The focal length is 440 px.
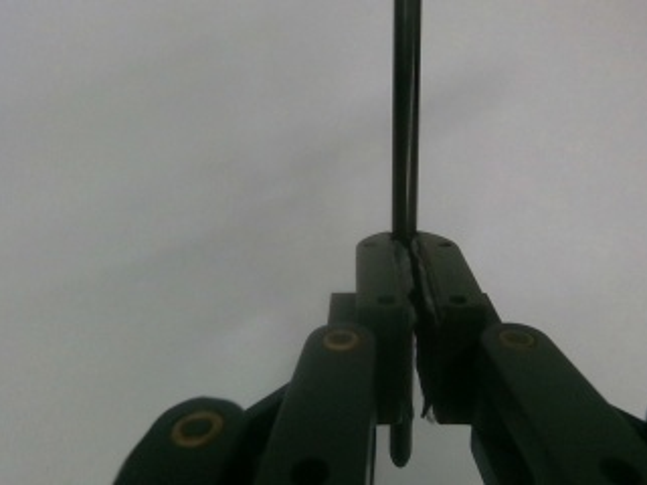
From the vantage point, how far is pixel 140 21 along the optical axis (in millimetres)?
170

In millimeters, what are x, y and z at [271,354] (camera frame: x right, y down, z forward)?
(-16, 36, 142)

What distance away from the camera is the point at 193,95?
164 mm

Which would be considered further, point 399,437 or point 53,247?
point 53,247

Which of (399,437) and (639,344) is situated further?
(639,344)

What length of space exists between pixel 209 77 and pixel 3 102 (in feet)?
0.221

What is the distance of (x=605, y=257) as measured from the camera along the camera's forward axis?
16.2 cm

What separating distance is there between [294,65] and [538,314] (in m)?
0.132

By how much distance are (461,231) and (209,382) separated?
0.101 m

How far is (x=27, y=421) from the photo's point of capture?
0.432 ft

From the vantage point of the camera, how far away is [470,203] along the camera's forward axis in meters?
0.163

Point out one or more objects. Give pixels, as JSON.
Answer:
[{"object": "thin brush", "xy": [405, 122]}]

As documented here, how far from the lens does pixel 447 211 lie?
161 millimetres

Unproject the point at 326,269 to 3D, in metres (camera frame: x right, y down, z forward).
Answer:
(0.001, 0.009, 0.151)

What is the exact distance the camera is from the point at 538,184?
0.168m

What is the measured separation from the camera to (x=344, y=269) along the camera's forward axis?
0.152 metres

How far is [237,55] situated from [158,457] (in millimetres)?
152
